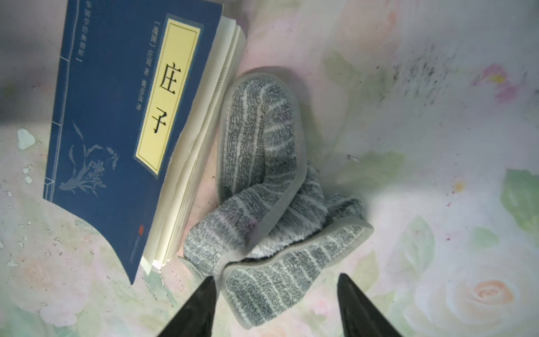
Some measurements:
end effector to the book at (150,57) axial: 8.4 centimeters
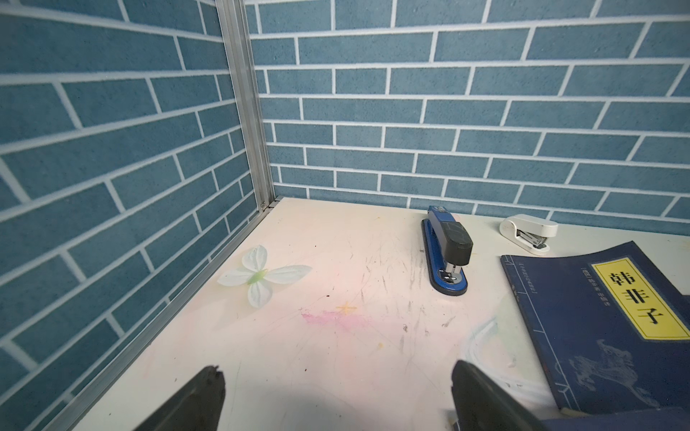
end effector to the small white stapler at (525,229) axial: 24.0 centimeters
